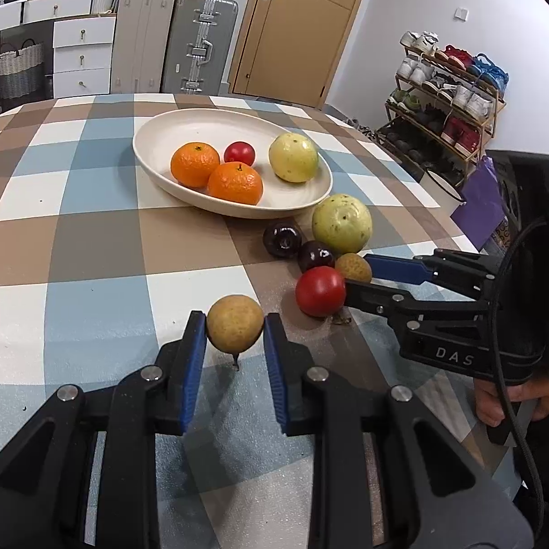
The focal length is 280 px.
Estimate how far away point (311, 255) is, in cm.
18.7
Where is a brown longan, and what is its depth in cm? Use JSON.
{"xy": [234, 329], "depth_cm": 11.1}
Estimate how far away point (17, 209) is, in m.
0.18
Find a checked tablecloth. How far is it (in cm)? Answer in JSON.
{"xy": [60, 246], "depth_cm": 16.6}
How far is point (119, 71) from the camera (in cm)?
125.8
